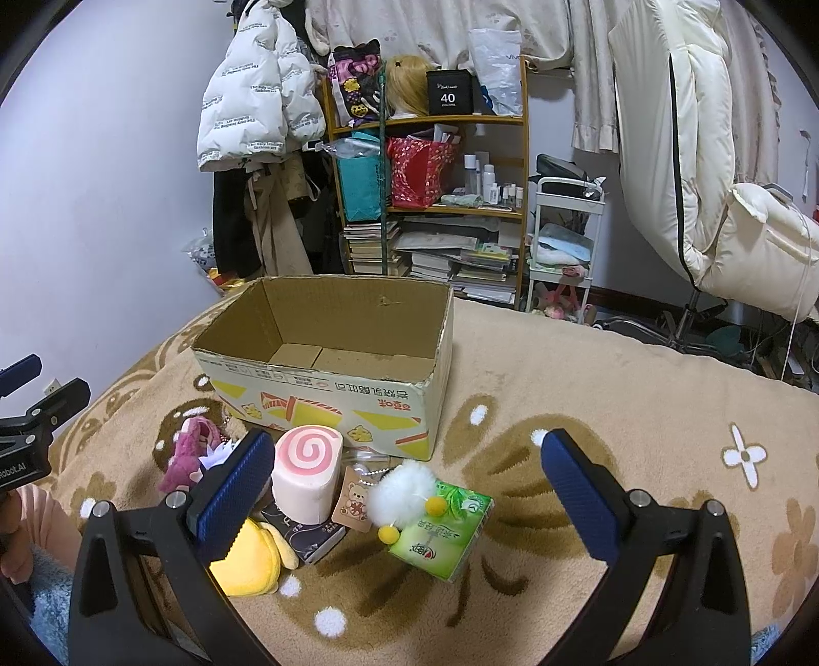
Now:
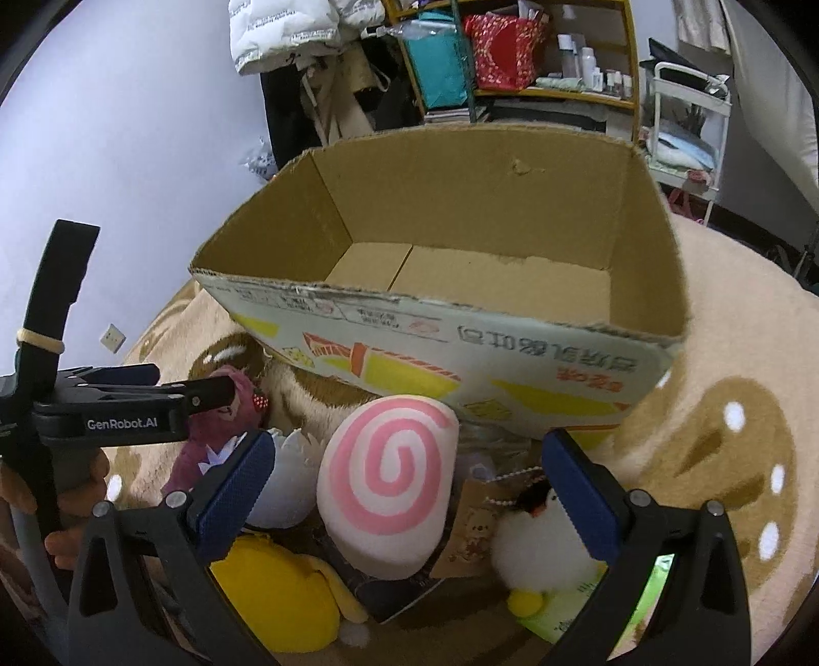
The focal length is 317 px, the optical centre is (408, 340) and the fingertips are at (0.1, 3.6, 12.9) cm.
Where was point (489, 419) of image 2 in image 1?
[362, 442]
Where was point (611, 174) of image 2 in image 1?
[437, 304]
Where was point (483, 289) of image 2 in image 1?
[358, 370]
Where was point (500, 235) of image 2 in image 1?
[373, 342]
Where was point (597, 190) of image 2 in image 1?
[430, 312]
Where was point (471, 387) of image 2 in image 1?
[347, 418]
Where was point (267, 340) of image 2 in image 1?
[232, 400]
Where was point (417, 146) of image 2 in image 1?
[326, 285]
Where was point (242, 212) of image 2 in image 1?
[219, 318]
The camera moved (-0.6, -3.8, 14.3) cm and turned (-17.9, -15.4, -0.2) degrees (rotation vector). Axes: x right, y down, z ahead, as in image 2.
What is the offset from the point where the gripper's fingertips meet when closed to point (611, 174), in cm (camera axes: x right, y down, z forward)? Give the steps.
Same point in image 1: (437, 304)
Lens distortion: too large to triangulate
Depth ≈ 14.4 cm
Right of the camera ≈ 12.4 cm
Down from the camera ≈ -10.1 cm
Offset = (right, down, depth) − fingertips = (12.4, -10.1, 14.4) − (0.1, 3.6, 12.9) = (12.3, -13.7, 1.5) cm
If I closed now, would that point be between the fingertips? no
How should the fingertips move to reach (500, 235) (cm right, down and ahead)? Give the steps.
Same point in image 1: (373, 342)
Lens distortion: too large to triangulate
Depth ≈ 22.6 cm
Right of the camera ≈ 7.0 cm
Down from the camera ≈ -8.0 cm
Offset = (right, down, depth) − fingertips = (7.0, -8.0, 22.6) − (0.1, 3.6, 12.9) = (6.9, -11.6, 9.7) cm
If I closed now, would that point be between the fingertips? no
